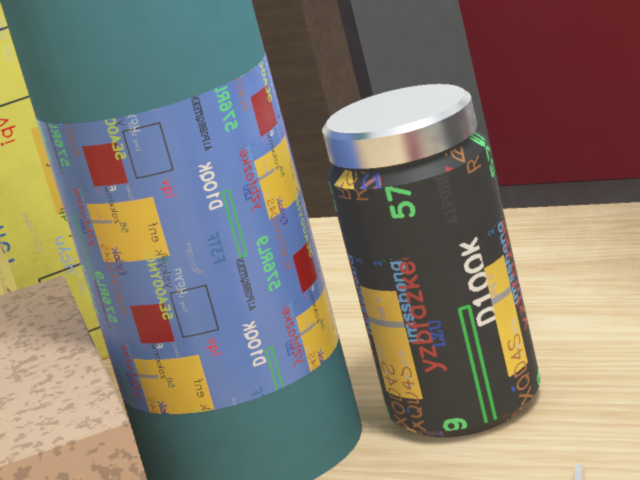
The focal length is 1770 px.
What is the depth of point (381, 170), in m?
0.636
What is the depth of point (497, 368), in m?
0.659
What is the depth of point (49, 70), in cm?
61.8
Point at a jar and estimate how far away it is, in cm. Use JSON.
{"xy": [431, 260], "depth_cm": 64.1}
